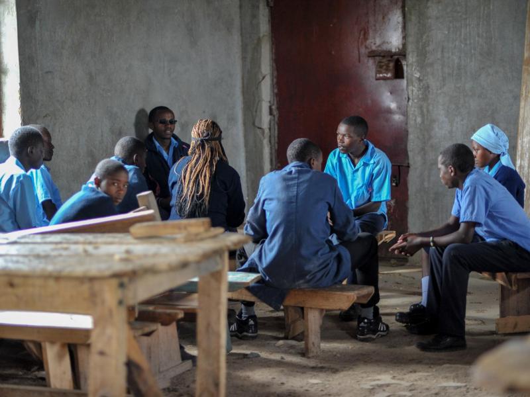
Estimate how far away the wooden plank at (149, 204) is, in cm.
433.2
